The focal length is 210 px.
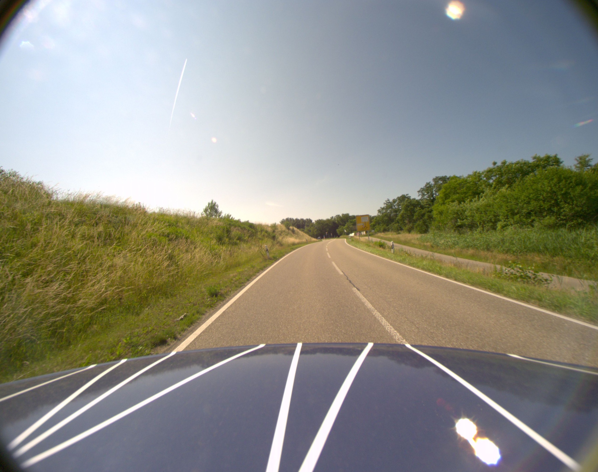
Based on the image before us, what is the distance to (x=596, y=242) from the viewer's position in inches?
475

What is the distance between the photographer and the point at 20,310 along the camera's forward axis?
358 centimetres

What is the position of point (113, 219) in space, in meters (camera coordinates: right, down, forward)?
(-9.21, -0.93, 10.34)

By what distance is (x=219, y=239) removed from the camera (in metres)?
16.8

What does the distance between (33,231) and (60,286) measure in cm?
385

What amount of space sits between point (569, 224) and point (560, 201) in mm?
3846

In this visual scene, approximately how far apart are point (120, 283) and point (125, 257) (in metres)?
1.26

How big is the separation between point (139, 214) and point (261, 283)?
9810 mm

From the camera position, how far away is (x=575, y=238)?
12.1 meters

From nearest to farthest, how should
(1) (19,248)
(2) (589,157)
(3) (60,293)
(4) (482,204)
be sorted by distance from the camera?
(3) (60,293) < (1) (19,248) < (4) (482,204) < (2) (589,157)

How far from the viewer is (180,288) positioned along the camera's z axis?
722 centimetres

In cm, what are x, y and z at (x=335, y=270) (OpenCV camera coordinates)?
(145, 135, 872)

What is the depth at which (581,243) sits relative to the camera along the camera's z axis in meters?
12.2

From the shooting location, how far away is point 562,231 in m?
13.3

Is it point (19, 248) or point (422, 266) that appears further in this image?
point (422, 266)

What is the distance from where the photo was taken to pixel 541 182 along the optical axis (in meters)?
16.9

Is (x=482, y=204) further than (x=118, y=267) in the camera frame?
Yes

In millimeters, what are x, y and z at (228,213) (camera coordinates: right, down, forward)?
(-18051, -6295, 52965)

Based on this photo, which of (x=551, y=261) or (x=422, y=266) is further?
(x=551, y=261)

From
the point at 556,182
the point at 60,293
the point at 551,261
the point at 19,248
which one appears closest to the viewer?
the point at 60,293

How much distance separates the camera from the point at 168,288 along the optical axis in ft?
21.0

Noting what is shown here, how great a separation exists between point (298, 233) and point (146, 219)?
147 ft

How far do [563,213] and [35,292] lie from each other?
28.2 m
